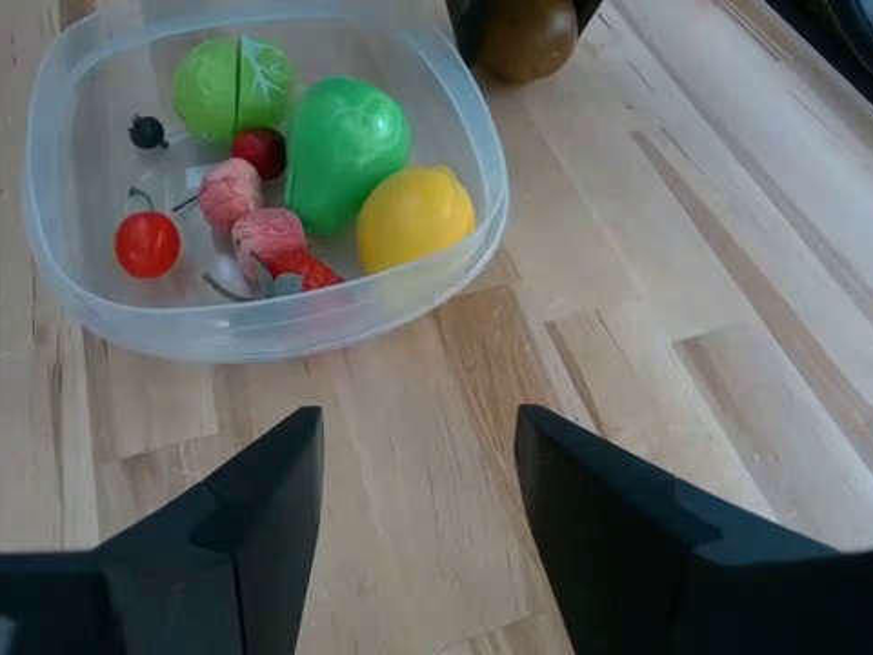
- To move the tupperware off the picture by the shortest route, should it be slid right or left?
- left
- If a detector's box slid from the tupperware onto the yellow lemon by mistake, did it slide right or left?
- right
